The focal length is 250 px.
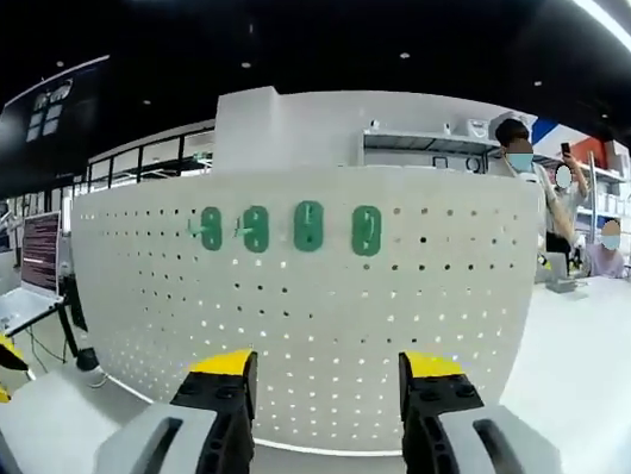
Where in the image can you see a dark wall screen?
(48, 120)

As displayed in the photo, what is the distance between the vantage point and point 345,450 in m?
0.254

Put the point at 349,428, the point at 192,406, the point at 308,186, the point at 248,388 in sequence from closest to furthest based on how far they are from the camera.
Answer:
1. the point at 192,406
2. the point at 248,388
3. the point at 308,186
4. the point at 349,428

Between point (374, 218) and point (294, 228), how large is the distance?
73 millimetres

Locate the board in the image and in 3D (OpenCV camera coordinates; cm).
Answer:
(322,336), at (0.6, 9.9, 23.8)

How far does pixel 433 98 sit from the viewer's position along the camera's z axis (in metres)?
2.458

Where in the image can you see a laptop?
[18,300]

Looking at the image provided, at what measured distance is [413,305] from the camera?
0.220 metres

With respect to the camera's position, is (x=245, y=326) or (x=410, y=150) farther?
(x=410, y=150)

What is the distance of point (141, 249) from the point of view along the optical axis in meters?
0.268

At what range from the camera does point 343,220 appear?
0.731 feet

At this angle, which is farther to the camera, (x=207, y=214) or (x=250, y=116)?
(x=250, y=116)

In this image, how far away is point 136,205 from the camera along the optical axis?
0.263 m

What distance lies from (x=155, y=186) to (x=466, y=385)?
1.077ft

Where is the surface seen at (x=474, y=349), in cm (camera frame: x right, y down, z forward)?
(17.1, 12.3, 21.4)

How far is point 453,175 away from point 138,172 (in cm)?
503.9

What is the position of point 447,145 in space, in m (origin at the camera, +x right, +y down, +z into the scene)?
(1.334, -0.930, 2.198)

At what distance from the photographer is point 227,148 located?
2.627m

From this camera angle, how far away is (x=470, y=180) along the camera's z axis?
20.0 centimetres

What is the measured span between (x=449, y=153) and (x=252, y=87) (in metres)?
2.486
